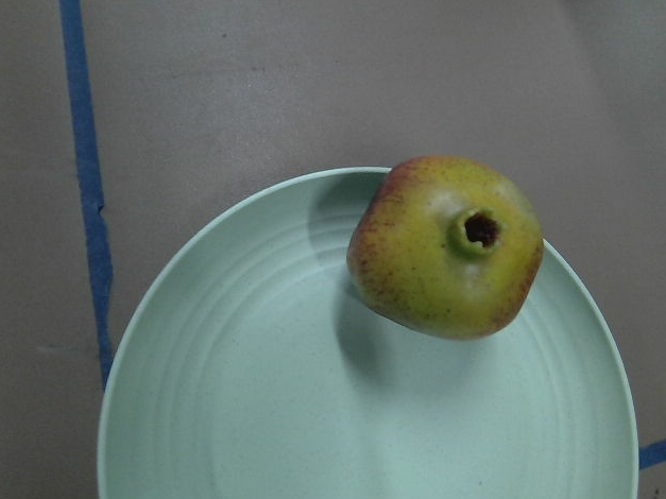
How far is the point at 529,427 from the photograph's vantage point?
23.2 centimetres

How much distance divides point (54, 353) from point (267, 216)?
0.109m

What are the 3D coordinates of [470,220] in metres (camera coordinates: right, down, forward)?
(0.046, -0.010, 0.165)

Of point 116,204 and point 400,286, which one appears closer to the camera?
point 400,286

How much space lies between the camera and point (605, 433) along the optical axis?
224 millimetres

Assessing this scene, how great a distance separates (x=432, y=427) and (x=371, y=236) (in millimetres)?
102

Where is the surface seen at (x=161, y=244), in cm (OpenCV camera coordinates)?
(-8.0, -0.2, 23.1)

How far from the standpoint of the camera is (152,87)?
0.249 m

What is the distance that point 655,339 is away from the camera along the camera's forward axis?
265 millimetres

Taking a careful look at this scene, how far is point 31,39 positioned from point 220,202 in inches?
4.97

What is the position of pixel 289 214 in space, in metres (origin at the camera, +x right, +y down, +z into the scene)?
(-0.020, -0.016, 0.223)

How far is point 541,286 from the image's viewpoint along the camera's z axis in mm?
239

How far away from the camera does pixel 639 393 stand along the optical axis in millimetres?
255

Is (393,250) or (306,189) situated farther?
(306,189)

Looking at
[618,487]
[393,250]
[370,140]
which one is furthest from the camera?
[370,140]

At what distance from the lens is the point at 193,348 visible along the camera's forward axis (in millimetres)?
207

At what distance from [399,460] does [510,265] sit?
106 mm

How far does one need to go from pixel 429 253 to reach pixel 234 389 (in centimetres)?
10.5

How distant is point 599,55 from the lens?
0.999ft

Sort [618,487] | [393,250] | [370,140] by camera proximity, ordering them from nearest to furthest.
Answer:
[393,250], [618,487], [370,140]

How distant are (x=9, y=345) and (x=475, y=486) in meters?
0.214

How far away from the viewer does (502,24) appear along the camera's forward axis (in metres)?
0.297

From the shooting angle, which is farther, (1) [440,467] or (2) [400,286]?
(1) [440,467]
